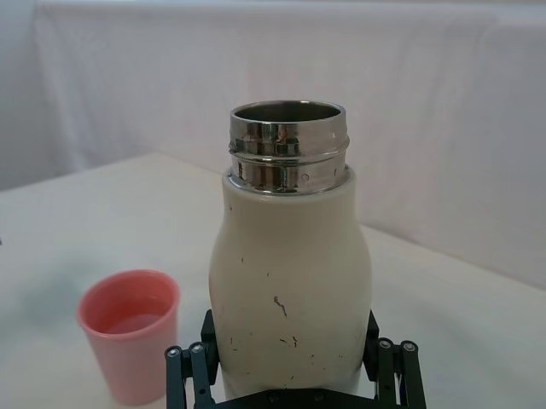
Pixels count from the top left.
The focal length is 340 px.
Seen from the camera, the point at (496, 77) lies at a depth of 13.9 inches.
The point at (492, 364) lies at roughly 11.9 inches from the camera.
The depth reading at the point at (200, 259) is 16.7 inches.
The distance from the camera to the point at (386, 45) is 15.9 inches.
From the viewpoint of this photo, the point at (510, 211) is 15.4 inches away.
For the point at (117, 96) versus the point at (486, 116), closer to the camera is the point at (486, 116).
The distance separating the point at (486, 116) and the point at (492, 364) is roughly 10.1 inches.
